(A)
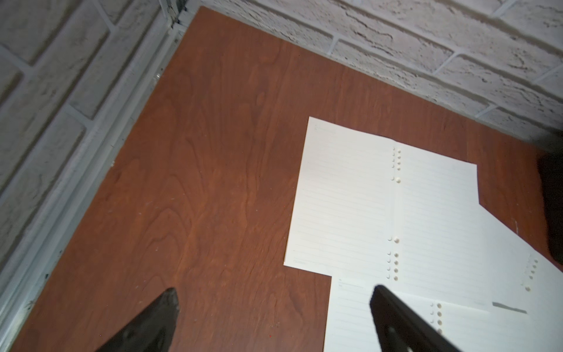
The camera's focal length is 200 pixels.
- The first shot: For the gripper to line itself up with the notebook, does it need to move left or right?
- Right
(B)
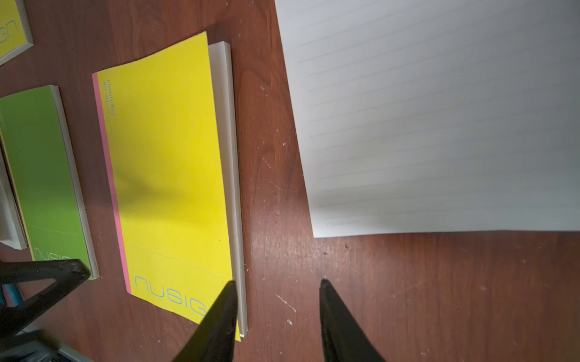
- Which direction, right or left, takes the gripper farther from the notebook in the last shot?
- Right
